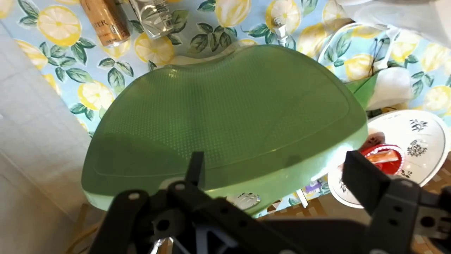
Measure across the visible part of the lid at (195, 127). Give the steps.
True size ≈ 26.3 cm
Opposite edges: (99, 124), (367, 134)
Size in the image = √((367 - 99)² + (134 - 124)²) = 268 px
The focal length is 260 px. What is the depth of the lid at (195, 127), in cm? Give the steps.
Distance from the camera = focal length · true size / size in the image = 260 · 26.3 / 268 = 25.5 cm
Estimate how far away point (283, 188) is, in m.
0.215
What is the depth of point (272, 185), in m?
0.208
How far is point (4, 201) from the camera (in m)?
1.439
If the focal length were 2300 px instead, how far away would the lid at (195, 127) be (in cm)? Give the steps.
Distance from the camera = focal length · true size / size in the image = 2300 · 26.3 / 268 = 225.7 cm
